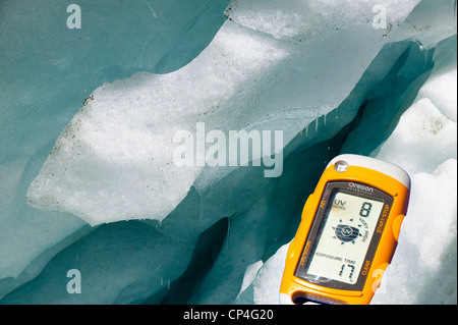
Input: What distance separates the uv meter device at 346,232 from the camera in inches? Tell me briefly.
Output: Approximately 15.0 inches.
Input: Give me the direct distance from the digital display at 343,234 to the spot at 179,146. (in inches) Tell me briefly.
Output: 3.6 inches or so.
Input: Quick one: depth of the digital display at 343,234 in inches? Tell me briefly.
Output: Depth: 15.0 inches.
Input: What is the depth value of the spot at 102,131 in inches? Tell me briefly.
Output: About 15.4 inches.
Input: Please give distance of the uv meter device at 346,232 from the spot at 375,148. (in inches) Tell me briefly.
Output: About 2.0 inches apart.
